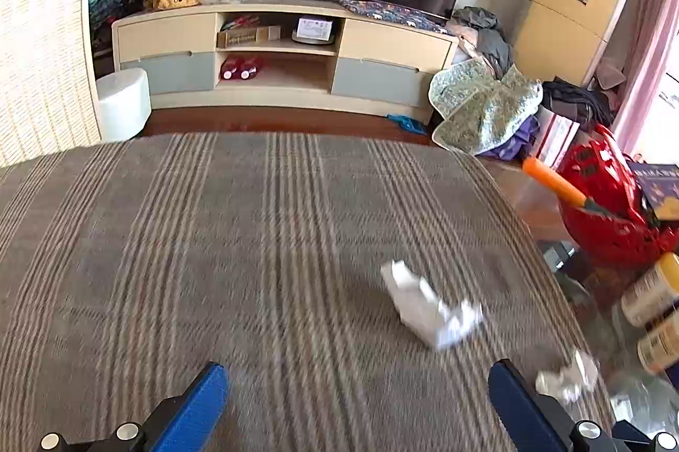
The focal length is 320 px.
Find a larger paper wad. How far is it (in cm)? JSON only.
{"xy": [427, 304], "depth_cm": 21.2}
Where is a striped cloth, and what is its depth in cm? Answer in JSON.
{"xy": [203, 260], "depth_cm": 22.9}
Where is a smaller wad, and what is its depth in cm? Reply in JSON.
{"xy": [567, 378], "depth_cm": 20.7}
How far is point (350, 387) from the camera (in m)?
0.195
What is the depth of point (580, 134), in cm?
123.5
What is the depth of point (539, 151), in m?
1.320
